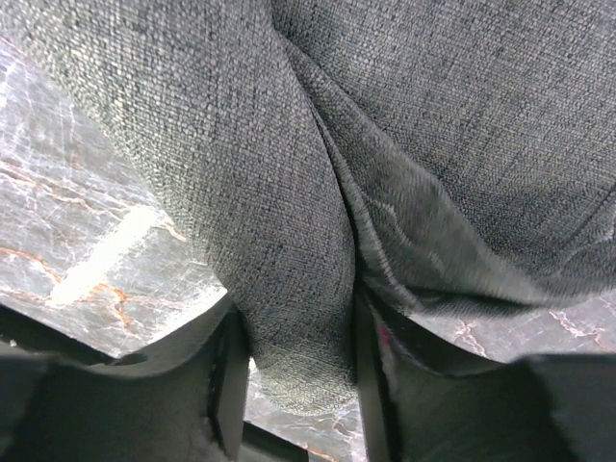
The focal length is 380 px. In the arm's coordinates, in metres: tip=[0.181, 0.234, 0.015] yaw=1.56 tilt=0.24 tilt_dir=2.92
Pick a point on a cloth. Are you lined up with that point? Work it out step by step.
Cloth: at (414, 149)
Where the gripper would land: (301, 284)
Offset right in the picture ≈ 0.038 m
Offset up in the picture ≈ 0.053 m
Picture right, in the arm's axes = (cos(yaw), sin(yaw)) = (cos(1.56), sin(1.56)) = (0.011, 1.000)
Picture up, in the arm's axes = (-sin(yaw), cos(yaw)) = (-1.000, 0.011)
Move = offset right × picture right + offset up × picture up = 0.038 × (0.011, 1.000) + 0.053 × (-1.000, 0.011) = (-0.053, 0.039) m
Target = tip + move = (0.181, 0.234) + (-0.053, 0.039) = (0.128, 0.273) m
Length of the move = √((-0.053)² + 0.039²) = 0.066 m
Lined up (within 0.02 m)? 0.066 ≥ 0.02, so no
